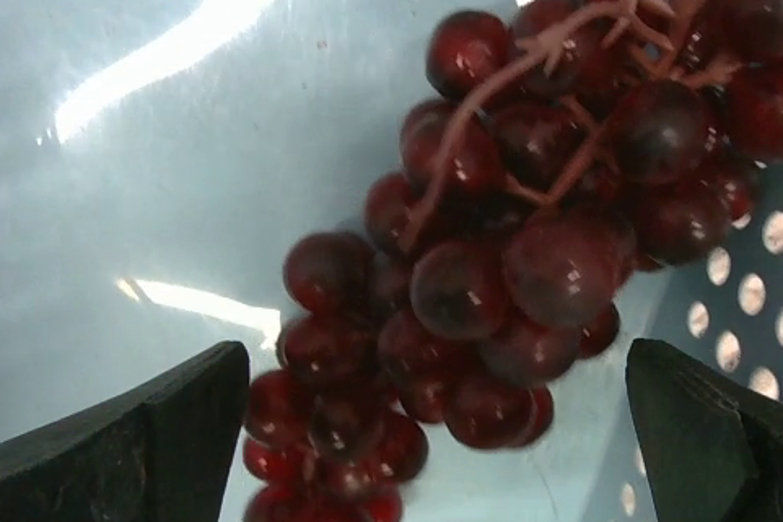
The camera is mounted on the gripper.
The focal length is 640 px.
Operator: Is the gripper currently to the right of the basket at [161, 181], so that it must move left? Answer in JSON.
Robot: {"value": true}
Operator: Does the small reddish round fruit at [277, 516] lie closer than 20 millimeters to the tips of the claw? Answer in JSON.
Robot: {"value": false}
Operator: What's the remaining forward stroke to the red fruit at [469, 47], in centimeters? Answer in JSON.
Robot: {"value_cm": 3.3}
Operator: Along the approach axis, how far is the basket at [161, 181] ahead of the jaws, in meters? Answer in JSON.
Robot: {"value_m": 0.040}
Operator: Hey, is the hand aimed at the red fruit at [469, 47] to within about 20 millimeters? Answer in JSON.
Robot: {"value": false}
